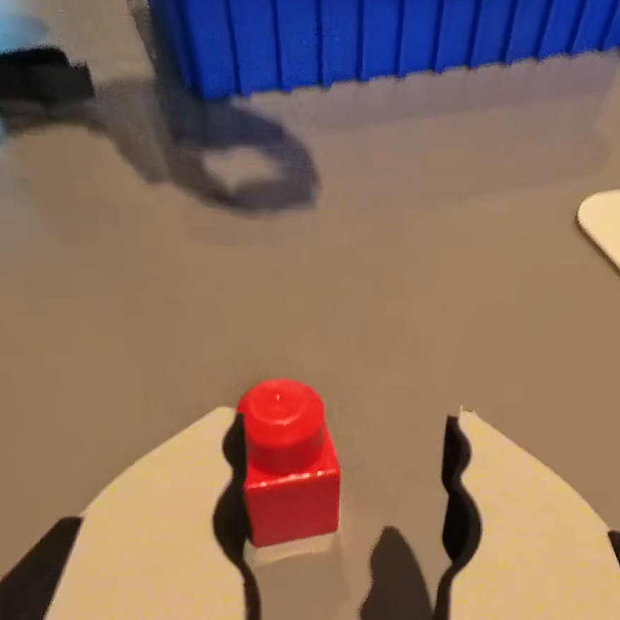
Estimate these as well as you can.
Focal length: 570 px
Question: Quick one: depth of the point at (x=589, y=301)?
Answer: Roughly 30 centimeters.

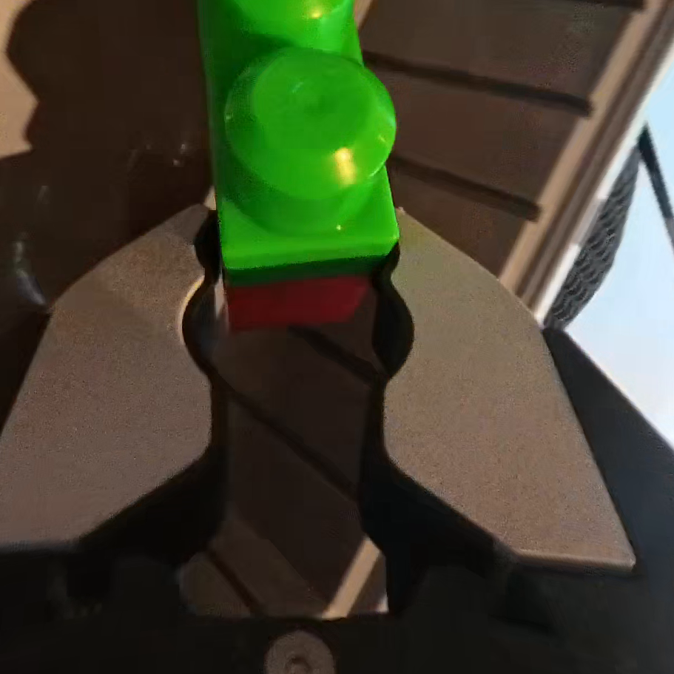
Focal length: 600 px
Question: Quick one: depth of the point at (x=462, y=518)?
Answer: Roughly 7 centimeters.

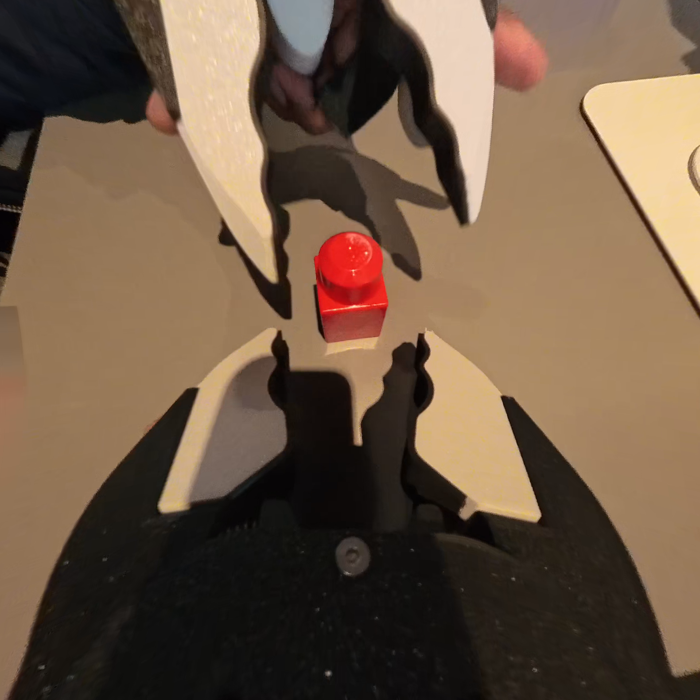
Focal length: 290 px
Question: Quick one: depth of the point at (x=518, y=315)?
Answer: Roughly 17 centimeters.

